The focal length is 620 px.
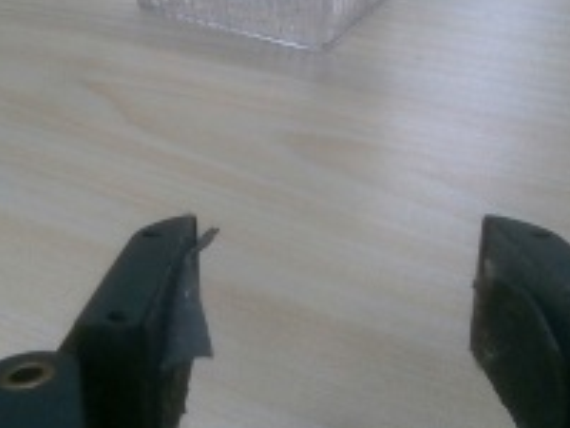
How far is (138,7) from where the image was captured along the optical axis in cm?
28.7

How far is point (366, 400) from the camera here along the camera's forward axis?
13.7 cm

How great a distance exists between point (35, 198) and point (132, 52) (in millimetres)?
90

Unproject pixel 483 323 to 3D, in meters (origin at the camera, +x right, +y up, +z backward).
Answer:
(0.031, -0.017, -0.096)

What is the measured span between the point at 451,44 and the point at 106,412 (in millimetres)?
219

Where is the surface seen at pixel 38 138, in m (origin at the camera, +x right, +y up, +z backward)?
(-0.086, 0.026, -0.216)

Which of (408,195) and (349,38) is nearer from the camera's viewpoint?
(408,195)

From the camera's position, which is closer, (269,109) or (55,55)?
(269,109)

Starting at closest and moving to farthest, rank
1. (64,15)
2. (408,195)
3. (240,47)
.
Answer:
(408,195)
(240,47)
(64,15)

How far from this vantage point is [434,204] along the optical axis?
0.597 ft

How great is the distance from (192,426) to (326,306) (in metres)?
0.044

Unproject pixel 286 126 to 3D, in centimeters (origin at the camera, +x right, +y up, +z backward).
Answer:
(0.0, 3.0, -21.3)

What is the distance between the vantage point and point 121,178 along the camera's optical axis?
0.647 ft

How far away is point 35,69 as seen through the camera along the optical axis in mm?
249

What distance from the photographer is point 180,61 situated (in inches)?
9.80

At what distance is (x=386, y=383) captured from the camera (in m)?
0.140

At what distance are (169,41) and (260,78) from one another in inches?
2.01

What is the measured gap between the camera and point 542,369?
78 millimetres

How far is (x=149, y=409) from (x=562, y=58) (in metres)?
0.222

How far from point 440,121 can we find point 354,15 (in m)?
0.072

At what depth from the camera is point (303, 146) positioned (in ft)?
0.673

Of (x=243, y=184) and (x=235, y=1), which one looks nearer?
(x=243, y=184)

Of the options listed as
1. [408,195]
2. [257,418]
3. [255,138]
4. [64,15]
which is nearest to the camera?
[257,418]
